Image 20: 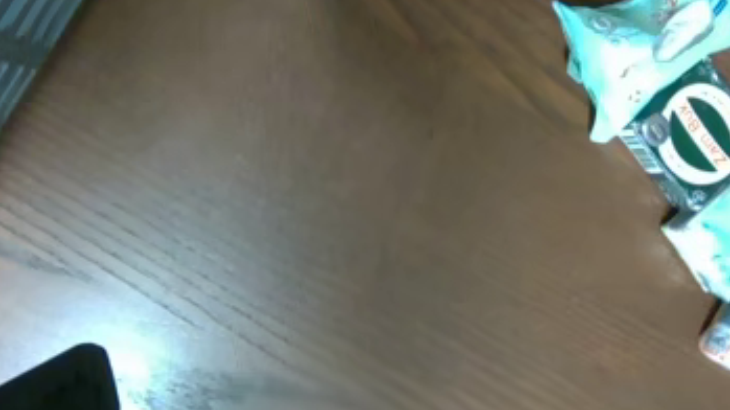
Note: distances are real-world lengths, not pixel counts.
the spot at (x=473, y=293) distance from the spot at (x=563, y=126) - 10.5 centimetres
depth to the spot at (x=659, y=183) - 37.2 centimetres
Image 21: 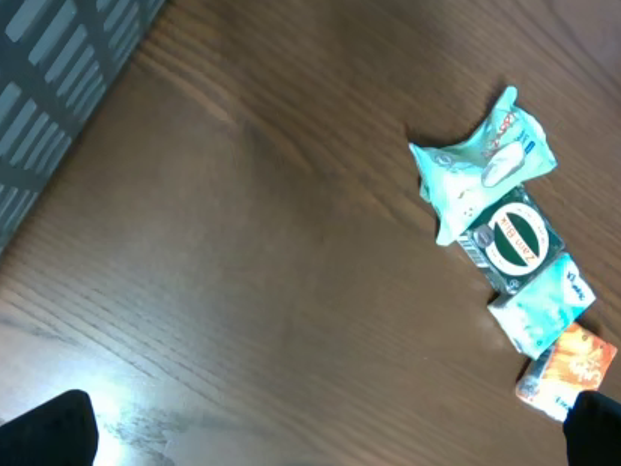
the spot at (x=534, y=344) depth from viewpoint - 37.2 centimetres
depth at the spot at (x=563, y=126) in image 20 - 36.9 centimetres
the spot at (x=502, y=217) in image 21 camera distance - 36.9 centimetres
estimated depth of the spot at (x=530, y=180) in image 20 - 37.0 centimetres
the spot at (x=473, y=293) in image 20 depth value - 37.1 centimetres
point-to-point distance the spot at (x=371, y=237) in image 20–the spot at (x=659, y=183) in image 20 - 16.7 centimetres
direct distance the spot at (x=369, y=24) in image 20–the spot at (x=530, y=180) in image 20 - 12.2 centimetres
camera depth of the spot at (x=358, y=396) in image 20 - 36.8 centimetres
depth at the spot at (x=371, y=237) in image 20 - 36.1 centimetres
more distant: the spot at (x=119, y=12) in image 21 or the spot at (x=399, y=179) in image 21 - the spot at (x=399, y=179) in image 21
